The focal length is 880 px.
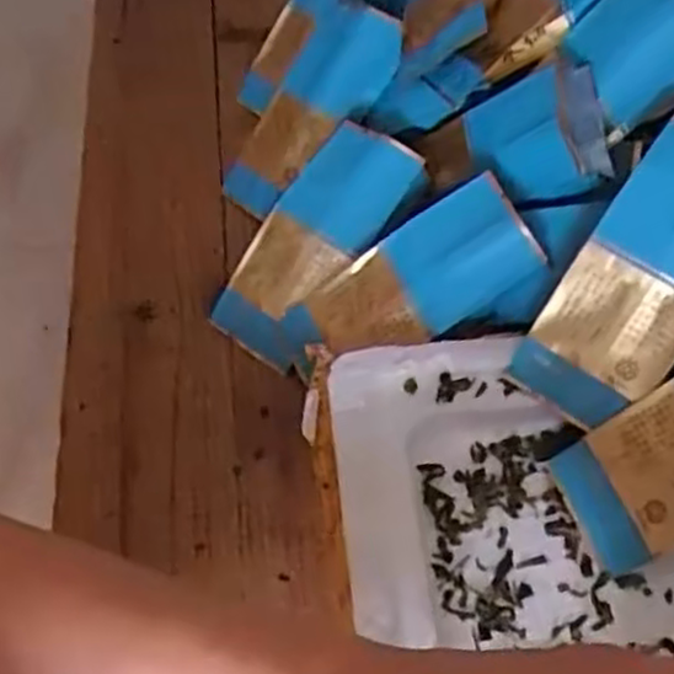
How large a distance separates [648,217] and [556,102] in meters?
0.075

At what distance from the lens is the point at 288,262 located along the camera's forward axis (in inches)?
17.24

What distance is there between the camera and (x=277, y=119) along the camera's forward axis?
0.489m

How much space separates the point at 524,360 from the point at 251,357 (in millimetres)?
139

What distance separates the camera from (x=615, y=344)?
0.357 meters

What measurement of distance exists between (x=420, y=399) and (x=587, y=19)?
198 mm

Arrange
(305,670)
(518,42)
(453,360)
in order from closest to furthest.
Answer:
(305,670) < (453,360) < (518,42)

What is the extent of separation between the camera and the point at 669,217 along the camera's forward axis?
13.82 inches

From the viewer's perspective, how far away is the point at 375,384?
372mm

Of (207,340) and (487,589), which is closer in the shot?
(487,589)

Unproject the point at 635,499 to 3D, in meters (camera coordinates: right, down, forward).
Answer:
(0.119, 0.065, 0.350)

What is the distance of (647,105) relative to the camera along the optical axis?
0.398 meters

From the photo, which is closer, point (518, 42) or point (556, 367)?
point (556, 367)

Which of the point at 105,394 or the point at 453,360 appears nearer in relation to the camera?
the point at 453,360

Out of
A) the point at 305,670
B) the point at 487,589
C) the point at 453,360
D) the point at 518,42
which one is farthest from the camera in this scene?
the point at 518,42

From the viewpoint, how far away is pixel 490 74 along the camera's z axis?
0.429m

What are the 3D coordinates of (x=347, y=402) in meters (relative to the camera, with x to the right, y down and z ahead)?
(0.004, 0.027, 0.364)

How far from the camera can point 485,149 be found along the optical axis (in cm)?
42.2

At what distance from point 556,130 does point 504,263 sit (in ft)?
0.211

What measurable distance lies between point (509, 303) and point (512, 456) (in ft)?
0.224

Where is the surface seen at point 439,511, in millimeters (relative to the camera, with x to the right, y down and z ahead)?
(43, 73, 365)

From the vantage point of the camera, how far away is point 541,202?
407 mm

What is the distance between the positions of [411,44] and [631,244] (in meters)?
0.189
